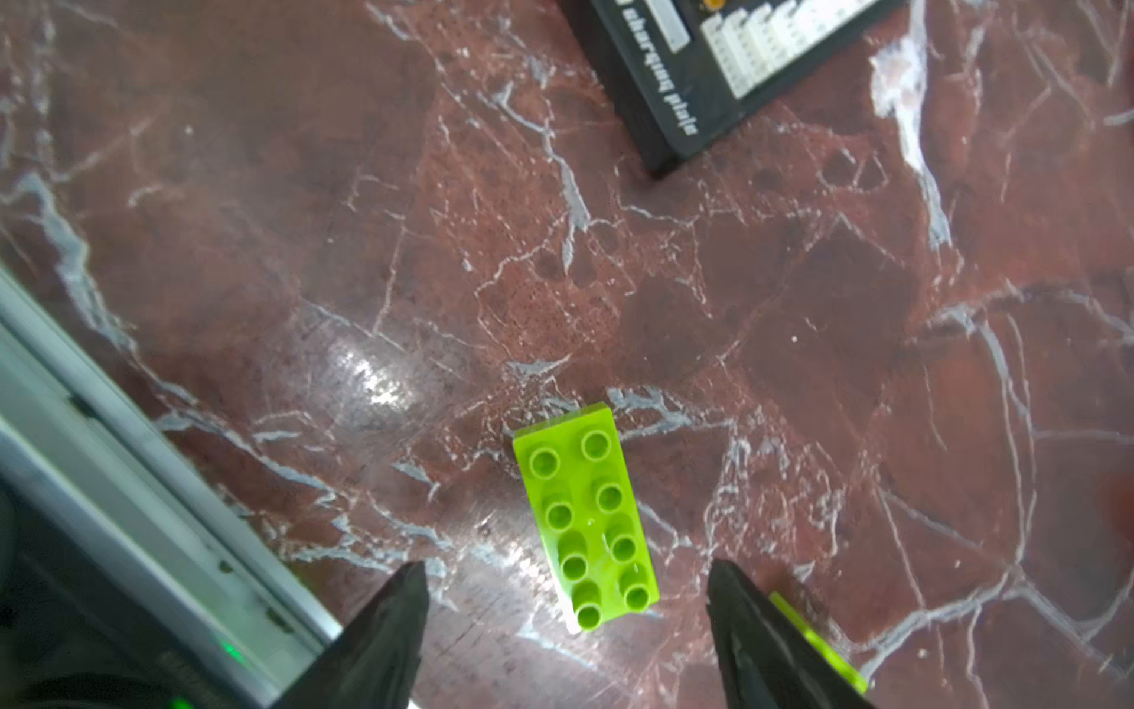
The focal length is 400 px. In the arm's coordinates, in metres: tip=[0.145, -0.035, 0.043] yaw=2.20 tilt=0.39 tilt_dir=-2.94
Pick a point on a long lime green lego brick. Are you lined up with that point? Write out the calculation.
Long lime green lego brick: at (586, 515)
Spot straight below the gripper: (551, 522)
Gap right in the picture ~ 0.011 m
Gap up in the picture ~ 0.000 m
Picture right, in the arm's axes = (cos(yaw), sin(yaw)) = (cos(2.20), sin(2.20)) = (-0.589, 0.808)
Picture up, in the arm's axes = (-sin(yaw), cos(yaw)) = (-0.808, -0.589)
Move = gap right * picture right + gap up * picture up = 0.011 * (-0.589, 0.808) + 0.000 * (-0.808, -0.589) = (-0.006, 0.009) m
Target = tip + move = (0.145, -0.035) + (-0.006, 0.009) = (0.139, -0.026) m
Distance to move = sqrt((-0.006)**2 + 0.009**2) = 0.011 m
Lined up (within 0.02 m)? 0.011 < 0.02, so yes
